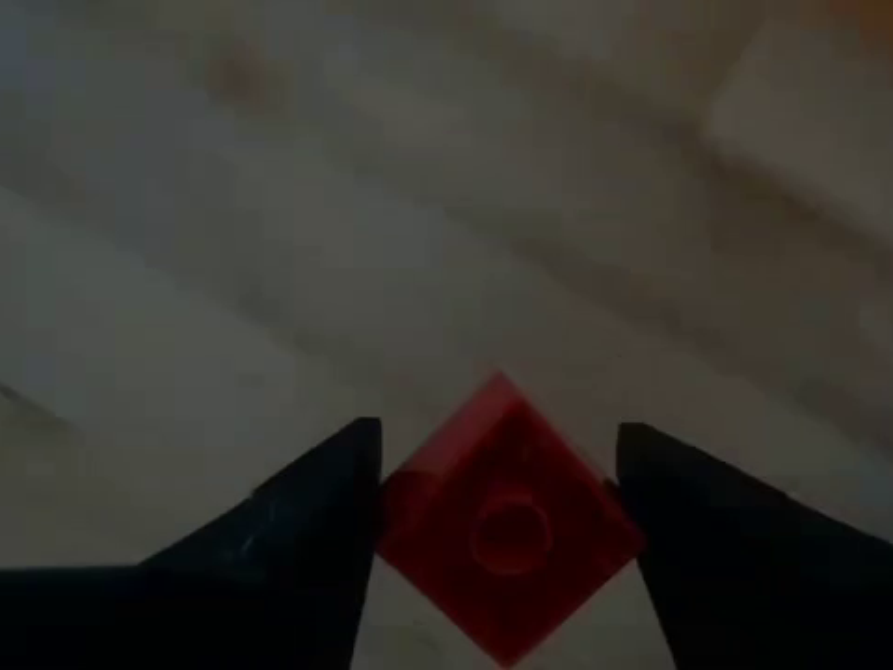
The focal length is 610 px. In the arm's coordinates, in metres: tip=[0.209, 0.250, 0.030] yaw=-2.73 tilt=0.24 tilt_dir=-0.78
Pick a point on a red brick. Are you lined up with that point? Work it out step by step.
Red brick: pixel (503, 518)
Spot straight below the gripper: (506, 440)
Offset right in the image ~ -0.001 m
Offset up in the image ~ -0.004 m
Image right, in the arm's axes = (cos(yaw), sin(yaw)) = (cos(-2.73), sin(-2.73)) = (-0.916, -0.400)
Image up, in the arm's axes = (-sin(yaw), cos(yaw)) = (0.400, -0.916)
Move = offset right * image right + offset up * image up = -0.001 * (-0.916, -0.400) + (-0.004) * (0.400, -0.916) = (-0.001, 0.004) m
Goal = tip + move = (0.209, 0.250) + (-0.001, 0.004) = (0.208, 0.254) m
Length of the move = sqrt((-0.001)**2 + 0.004**2) = 0.004 m
Lined up (within 0.02 m)? 0.004 < 0.02, so yes
